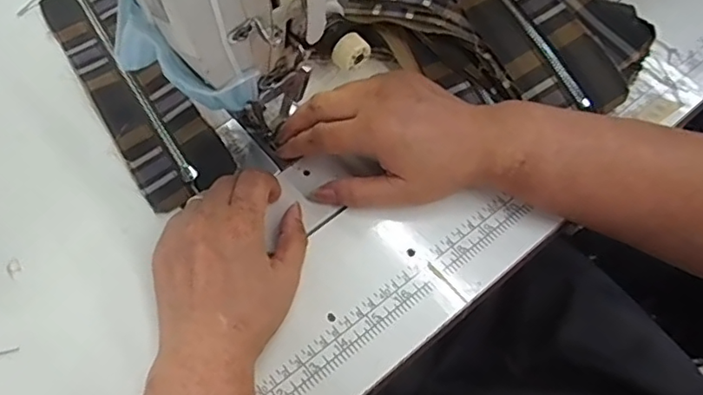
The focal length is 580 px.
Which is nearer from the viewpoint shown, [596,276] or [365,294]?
[365,294]

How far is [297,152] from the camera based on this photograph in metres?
0.414

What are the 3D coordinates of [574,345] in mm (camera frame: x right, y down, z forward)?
(198, 132, 521)

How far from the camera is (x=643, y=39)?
1.480ft

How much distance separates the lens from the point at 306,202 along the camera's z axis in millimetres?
415

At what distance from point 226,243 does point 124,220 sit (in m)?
0.116

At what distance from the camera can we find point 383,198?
1.298 ft

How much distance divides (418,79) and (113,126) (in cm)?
23.8

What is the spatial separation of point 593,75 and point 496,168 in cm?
12.0

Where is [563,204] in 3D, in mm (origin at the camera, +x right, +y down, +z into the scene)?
(139, 4, 383)

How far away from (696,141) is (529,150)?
0.105 meters

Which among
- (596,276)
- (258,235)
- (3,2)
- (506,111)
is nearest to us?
(258,235)

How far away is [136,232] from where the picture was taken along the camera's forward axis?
408mm

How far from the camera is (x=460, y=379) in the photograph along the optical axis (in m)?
0.564

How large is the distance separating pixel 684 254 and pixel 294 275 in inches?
9.76

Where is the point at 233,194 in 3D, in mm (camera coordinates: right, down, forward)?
(-74, -2, 358)

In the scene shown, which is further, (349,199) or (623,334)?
(623,334)

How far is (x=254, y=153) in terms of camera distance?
43.9cm

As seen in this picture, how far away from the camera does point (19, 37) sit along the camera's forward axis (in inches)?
19.55

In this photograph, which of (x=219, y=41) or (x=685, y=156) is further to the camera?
(x=685, y=156)

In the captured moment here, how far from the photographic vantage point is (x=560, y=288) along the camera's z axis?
1.848ft

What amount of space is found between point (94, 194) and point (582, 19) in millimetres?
389

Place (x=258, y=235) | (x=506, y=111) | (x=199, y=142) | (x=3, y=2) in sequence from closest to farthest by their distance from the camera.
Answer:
(x=258, y=235)
(x=506, y=111)
(x=199, y=142)
(x=3, y=2)
